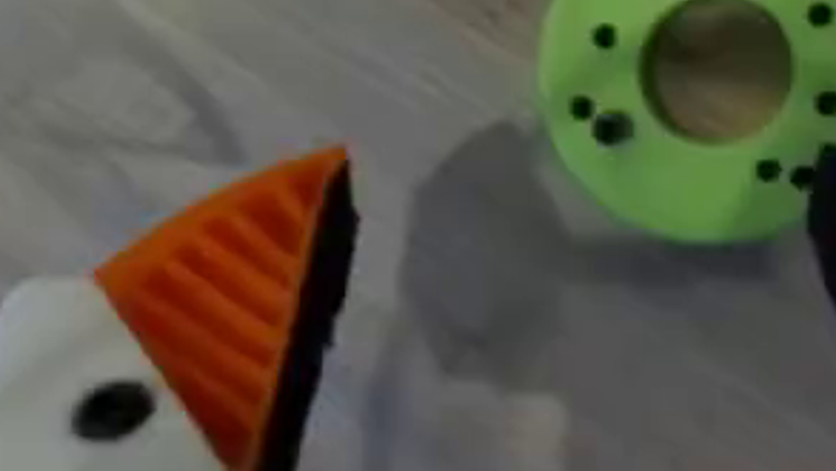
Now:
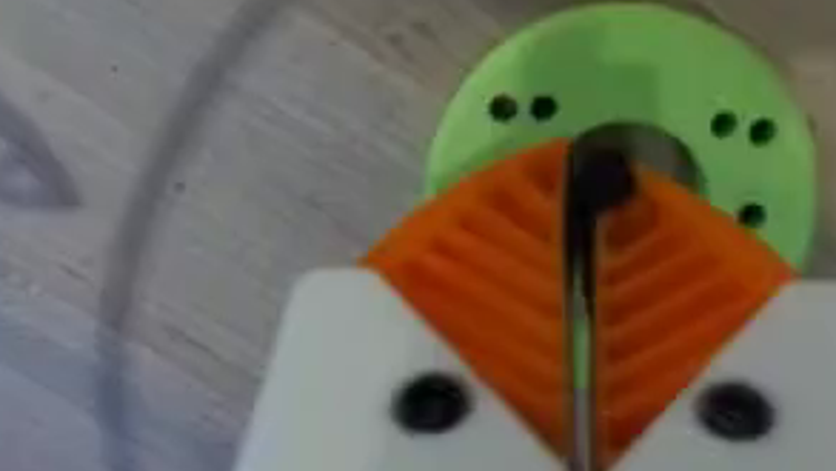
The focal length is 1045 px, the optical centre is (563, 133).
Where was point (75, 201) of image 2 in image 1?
[239, 157]
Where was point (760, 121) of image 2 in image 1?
moved
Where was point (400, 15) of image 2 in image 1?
out of view
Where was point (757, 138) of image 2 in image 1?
moved
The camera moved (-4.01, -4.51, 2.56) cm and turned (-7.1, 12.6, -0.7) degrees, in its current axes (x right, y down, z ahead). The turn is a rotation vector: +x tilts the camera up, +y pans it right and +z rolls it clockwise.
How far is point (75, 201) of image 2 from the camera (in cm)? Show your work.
In image 1: (239, 157)
Lens distortion: small
Without the rotation = (239, 157) rotated by (7.1, -12.6, 0.7) degrees = (-38, 17)
Disparity in y = 17 - 201 = -184 px
Pixels from centre = 17 - 133 = -116 px
Depth = (focal length · move down - pixels from centre · move ahead) / disparity = (1045 · (-4.51) - (-116) · 2.56) / (-184) = (-4712.95 - (-296.96)) / (-184) = -4415.99 / (-184) = 24.0 cm
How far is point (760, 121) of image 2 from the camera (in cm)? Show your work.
In image 1: it moved, so can't triangulate
Depth by eye ≈ 23.4 cm
